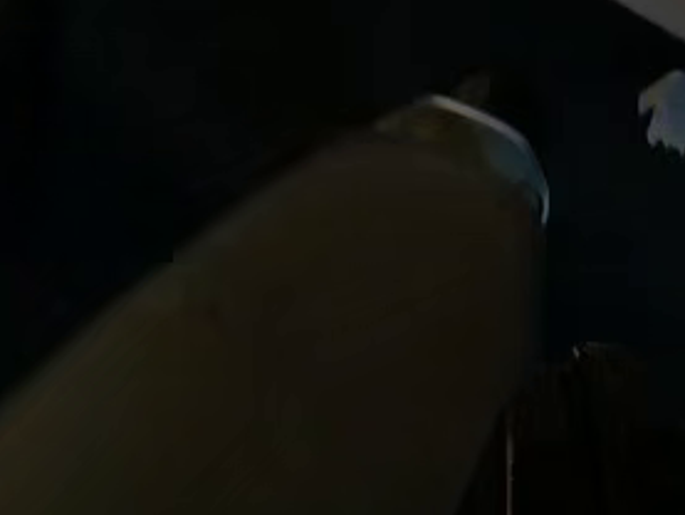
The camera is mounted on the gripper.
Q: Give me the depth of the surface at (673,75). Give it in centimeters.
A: 54.9 centimeters
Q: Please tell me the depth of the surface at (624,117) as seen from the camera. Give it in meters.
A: 0.560 meters
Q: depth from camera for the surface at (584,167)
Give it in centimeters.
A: 57.0 centimeters
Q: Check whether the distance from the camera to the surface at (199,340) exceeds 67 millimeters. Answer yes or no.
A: yes
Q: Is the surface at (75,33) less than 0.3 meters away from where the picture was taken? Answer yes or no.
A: no
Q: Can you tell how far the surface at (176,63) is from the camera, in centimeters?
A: 59.9 centimeters
